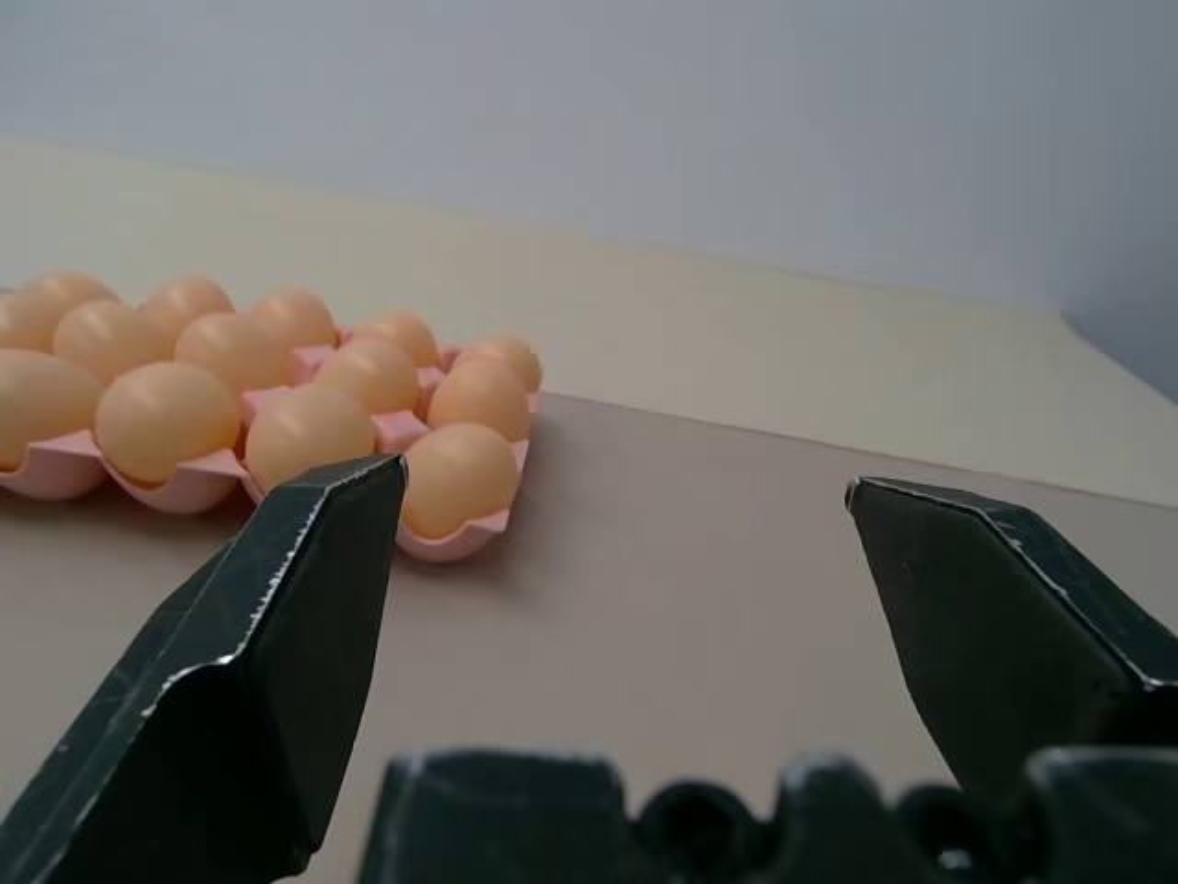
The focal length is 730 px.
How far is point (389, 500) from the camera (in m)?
0.093
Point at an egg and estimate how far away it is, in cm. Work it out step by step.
Pixel: (166, 415)
Opposite edges: (102, 449), (225, 386)
Span in the image = sqrt((225 - 102)^2 + (449 - 386)^2) = 138 px
Physical span: about 4.5 cm
Depth = focal length * physical span / span in the image = 730 * 4.5 / 138 = 23.8 cm
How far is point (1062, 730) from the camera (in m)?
0.063
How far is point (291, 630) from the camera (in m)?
0.062
